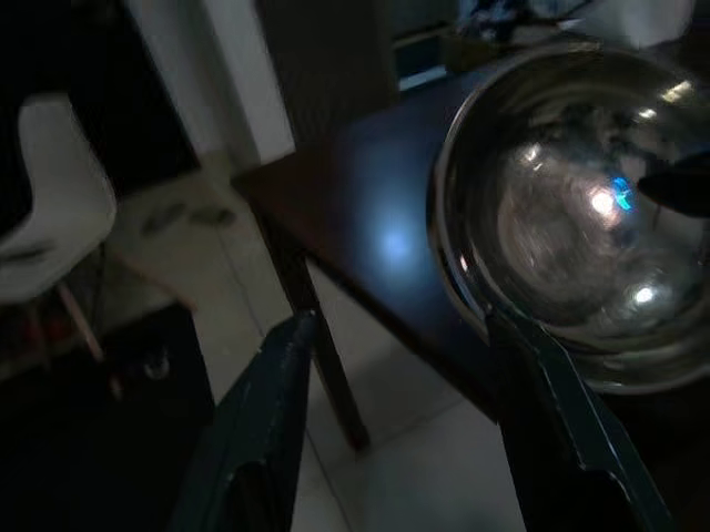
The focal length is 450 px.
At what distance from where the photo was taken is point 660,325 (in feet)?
0.69

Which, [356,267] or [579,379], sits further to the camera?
[356,267]

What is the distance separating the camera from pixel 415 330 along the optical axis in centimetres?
34.9

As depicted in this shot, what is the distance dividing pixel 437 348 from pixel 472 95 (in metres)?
0.17

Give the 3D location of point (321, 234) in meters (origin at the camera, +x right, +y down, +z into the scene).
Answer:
(-0.040, -0.033, 0.487)

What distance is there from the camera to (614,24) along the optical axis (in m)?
0.73

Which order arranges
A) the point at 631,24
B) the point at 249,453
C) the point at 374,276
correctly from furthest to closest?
the point at 631,24, the point at 374,276, the point at 249,453

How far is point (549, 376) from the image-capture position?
0.08m

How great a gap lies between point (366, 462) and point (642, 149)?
2.667 feet

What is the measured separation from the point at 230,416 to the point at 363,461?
907 mm

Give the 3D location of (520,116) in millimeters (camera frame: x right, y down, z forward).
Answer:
(83, -76, 232)

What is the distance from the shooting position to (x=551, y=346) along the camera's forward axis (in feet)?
0.28

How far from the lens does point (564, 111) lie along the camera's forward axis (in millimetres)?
238

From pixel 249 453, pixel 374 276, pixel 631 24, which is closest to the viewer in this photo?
pixel 249 453

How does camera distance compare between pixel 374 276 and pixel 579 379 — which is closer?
pixel 579 379

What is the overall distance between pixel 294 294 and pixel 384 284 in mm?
361

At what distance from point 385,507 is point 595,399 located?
0.89 m

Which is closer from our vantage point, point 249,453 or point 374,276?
point 249,453

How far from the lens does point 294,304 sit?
75.8cm

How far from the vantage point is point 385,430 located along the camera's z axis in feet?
3.03

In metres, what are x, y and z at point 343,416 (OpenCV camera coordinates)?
(-0.030, 0.294, 0.884)

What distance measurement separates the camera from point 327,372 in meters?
0.85
